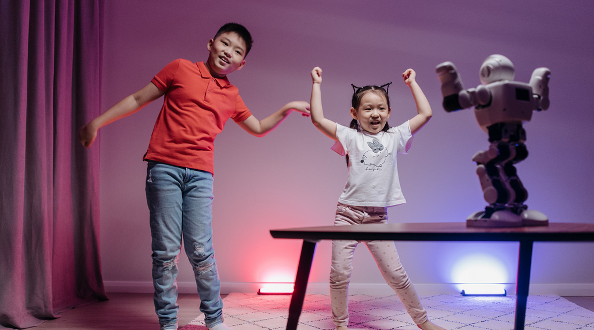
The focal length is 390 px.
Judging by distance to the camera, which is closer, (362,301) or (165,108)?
(165,108)

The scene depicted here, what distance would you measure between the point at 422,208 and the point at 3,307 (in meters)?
2.00

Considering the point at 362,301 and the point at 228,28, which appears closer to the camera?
the point at 228,28

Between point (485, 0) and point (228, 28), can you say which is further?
point (485, 0)

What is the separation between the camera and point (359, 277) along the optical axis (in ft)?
7.41

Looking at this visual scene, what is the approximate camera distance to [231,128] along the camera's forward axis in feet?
7.62

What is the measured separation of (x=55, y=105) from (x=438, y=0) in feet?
7.11

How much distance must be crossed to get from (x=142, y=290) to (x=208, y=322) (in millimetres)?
961

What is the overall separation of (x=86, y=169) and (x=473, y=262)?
2176mm

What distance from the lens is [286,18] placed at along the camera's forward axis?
92.6 inches

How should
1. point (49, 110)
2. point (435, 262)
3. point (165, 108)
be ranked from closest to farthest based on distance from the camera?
point (165, 108) < point (49, 110) < point (435, 262)

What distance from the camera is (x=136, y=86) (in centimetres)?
232

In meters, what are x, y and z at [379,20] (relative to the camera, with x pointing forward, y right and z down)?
(2.35, 0.49, -0.86)

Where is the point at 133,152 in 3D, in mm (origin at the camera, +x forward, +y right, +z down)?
(2303, -959, -73)

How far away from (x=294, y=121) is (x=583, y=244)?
1.76 m

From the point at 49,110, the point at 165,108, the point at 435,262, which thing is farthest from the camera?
the point at 435,262

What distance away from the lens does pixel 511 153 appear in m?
0.89

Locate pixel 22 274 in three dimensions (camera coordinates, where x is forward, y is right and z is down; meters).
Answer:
(1.54, -1.08, 0.43)

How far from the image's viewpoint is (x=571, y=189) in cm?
228

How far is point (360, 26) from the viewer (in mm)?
2350

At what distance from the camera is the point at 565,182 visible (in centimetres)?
228

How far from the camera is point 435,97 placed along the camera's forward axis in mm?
2314

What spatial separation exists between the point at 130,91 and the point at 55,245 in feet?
3.12
